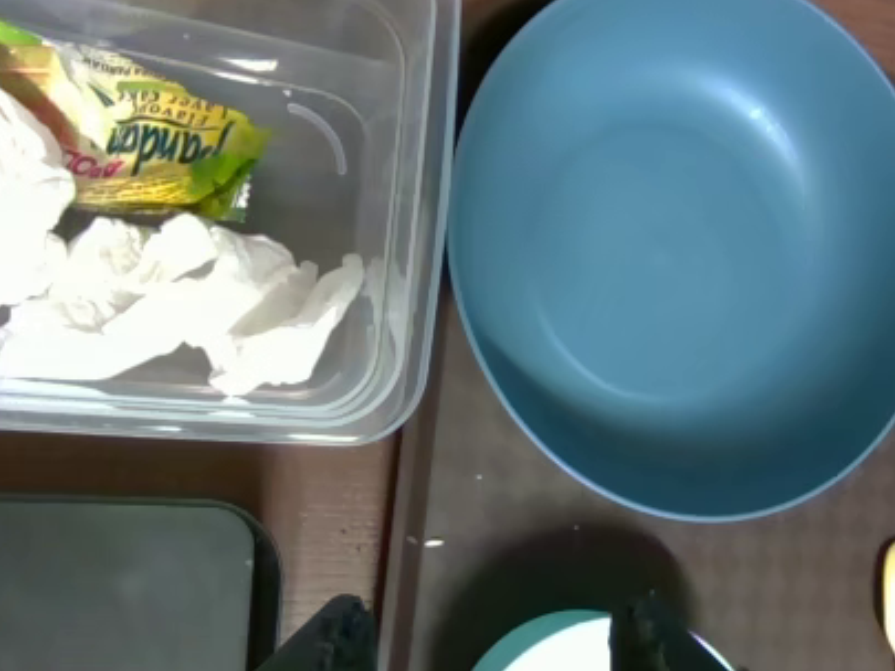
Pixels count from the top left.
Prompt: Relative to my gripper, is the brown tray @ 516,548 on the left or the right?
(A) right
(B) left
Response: A

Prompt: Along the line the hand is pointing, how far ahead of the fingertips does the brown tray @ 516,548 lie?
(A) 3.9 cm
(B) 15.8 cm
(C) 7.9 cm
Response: B

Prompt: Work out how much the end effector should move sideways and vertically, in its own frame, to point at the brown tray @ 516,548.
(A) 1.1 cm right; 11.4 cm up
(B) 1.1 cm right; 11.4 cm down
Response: B

